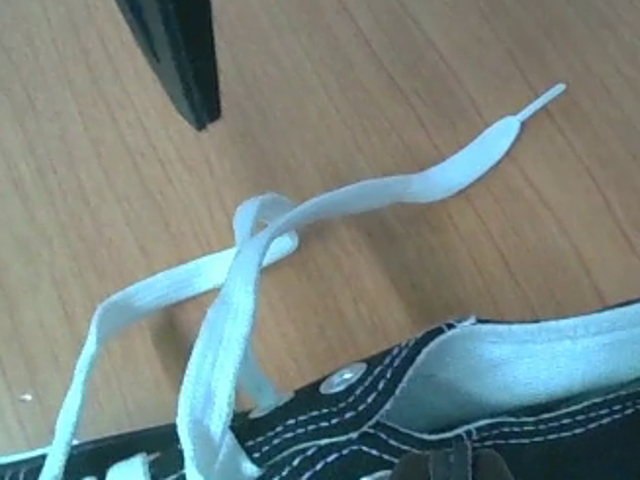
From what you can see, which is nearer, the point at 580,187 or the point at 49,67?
the point at 580,187

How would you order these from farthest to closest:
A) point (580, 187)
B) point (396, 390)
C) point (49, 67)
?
1. point (49, 67)
2. point (580, 187)
3. point (396, 390)

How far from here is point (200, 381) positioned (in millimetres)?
144

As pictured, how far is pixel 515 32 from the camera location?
0.249 meters

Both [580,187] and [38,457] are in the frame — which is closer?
[38,457]

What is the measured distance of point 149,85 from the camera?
0.896ft

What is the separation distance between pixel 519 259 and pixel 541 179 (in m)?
0.027

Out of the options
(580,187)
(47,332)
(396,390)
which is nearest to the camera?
(396,390)

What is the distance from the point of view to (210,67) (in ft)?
0.482

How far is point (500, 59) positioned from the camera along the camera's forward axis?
246 mm

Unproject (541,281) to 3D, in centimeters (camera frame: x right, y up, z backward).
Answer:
(6.3, -1.2, -21.3)

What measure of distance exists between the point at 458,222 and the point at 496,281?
0.071 feet

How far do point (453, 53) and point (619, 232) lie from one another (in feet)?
0.272

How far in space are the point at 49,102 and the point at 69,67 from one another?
0.050 ft

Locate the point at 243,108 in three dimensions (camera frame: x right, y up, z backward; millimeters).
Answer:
(-25, 44, -260)

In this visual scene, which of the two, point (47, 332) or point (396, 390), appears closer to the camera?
point (396, 390)

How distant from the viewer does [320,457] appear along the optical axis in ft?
0.459

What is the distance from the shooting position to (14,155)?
0.273 meters

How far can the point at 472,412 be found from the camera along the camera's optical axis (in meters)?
0.154

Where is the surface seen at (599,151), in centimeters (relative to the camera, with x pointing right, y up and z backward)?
(8.5, 2.7, -22.4)

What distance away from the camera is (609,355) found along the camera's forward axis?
0.500 feet

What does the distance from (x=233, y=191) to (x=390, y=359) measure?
11.8cm

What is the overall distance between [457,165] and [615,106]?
0.177 feet
